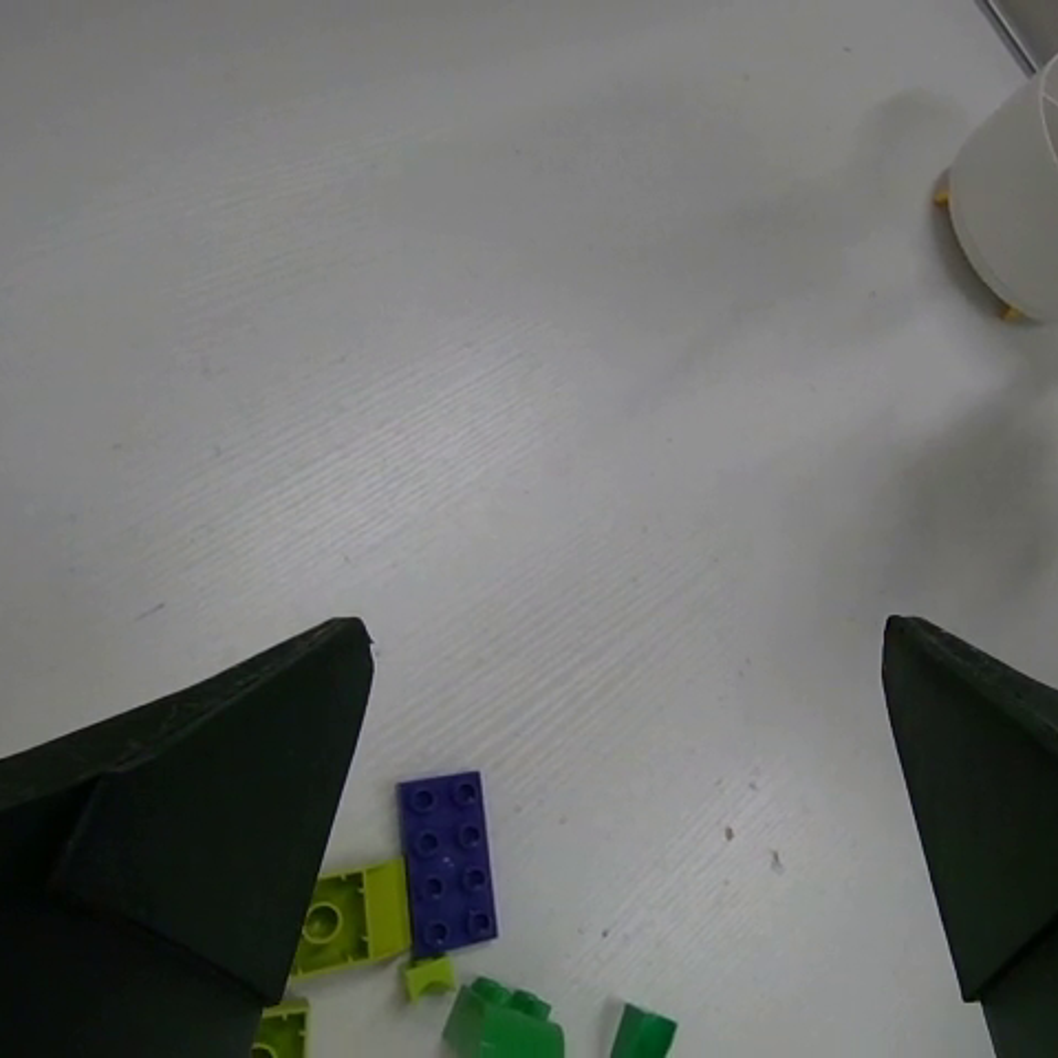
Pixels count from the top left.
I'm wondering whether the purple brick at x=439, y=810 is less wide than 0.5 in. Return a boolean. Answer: false
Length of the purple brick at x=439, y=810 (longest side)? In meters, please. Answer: Roughly 0.062 m.
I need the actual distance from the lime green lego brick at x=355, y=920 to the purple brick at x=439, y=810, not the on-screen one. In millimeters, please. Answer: ~47 mm
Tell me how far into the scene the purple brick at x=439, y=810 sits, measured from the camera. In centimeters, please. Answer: 32.8 cm.
